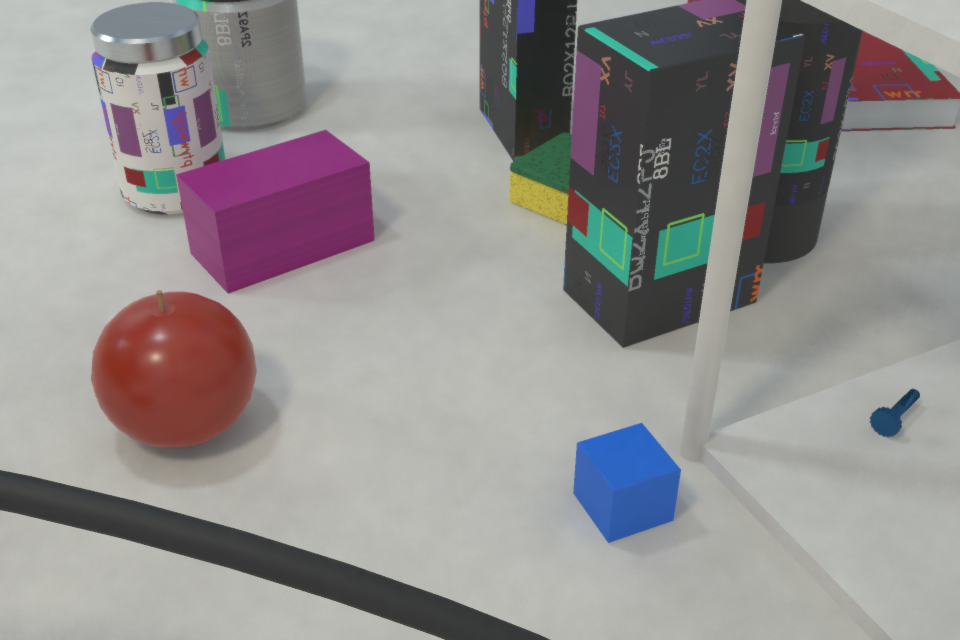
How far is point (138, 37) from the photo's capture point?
0.642 m

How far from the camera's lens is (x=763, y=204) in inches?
23.20

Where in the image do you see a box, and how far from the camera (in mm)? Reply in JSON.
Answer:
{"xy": [664, 163], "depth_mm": 538}

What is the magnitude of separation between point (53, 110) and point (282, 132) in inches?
7.16

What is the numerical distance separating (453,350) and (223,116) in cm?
30.9

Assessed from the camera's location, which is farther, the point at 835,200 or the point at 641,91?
the point at 835,200

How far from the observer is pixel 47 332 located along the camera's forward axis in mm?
609

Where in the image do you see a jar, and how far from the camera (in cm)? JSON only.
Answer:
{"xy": [156, 99], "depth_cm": 65.8}

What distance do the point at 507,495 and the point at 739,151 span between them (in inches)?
7.43

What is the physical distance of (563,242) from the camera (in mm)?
685

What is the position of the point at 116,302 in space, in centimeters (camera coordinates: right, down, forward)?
(-20.8, -1.0, 63.2)

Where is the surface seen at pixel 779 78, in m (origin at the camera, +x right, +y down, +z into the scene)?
(0.148, -0.119, 0.545)

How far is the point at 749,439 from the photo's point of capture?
525 mm

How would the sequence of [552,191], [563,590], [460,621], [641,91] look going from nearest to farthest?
[460,621]
[563,590]
[641,91]
[552,191]

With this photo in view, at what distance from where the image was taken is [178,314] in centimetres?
50.5

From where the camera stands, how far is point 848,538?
1.558 ft

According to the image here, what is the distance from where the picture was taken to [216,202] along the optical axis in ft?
2.018

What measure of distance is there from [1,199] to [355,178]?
25.2 centimetres

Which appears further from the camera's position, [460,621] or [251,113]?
[251,113]
